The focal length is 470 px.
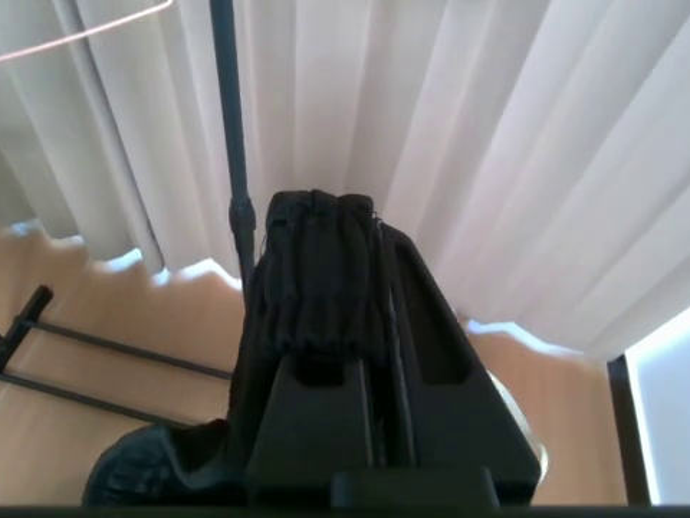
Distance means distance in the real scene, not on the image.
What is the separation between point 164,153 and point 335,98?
456 millimetres

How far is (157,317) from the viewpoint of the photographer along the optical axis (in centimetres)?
140.3

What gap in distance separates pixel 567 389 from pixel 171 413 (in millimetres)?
1145

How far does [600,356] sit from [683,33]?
1.009 meters

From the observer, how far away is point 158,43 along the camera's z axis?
919 millimetres

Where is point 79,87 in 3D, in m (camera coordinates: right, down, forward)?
(-0.598, -0.388, 1.029)

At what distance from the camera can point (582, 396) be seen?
1.413 meters

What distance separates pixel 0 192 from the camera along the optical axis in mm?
1407

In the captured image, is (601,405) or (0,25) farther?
(601,405)

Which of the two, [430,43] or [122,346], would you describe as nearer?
[430,43]

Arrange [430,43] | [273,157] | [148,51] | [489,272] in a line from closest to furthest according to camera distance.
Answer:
[430,43] → [148,51] → [273,157] → [489,272]

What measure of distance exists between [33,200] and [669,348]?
1.830m

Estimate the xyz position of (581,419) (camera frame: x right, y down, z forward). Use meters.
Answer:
(0.683, 0.464, 1.367)

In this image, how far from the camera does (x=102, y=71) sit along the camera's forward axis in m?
0.909

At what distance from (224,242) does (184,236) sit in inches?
5.61

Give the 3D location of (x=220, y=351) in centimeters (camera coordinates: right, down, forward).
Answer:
(-36.4, 27.2, 136.1)

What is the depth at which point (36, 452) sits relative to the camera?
1145 mm

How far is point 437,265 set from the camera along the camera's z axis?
124.9 centimetres

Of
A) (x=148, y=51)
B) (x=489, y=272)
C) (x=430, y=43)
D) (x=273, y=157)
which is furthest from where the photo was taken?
(x=489, y=272)

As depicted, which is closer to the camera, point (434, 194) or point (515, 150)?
point (515, 150)

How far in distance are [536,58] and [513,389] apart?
3.159 ft

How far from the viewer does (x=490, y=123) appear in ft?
2.923

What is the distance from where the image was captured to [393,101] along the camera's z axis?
0.913 metres
